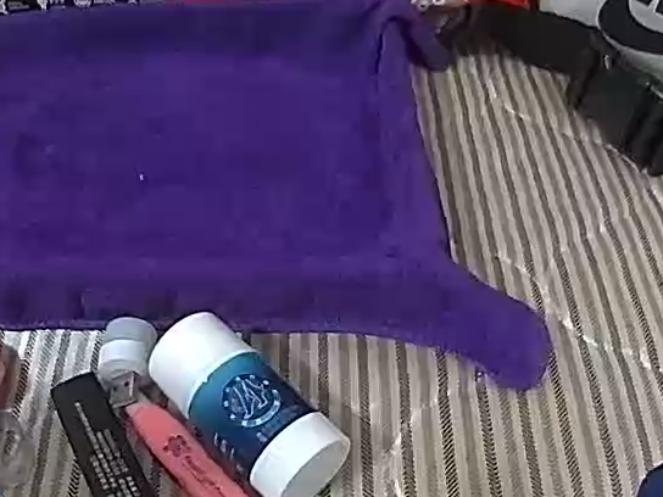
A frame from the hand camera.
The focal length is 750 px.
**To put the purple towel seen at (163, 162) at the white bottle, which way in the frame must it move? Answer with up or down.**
down

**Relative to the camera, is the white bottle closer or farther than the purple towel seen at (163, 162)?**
closer

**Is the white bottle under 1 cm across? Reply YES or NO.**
NO.

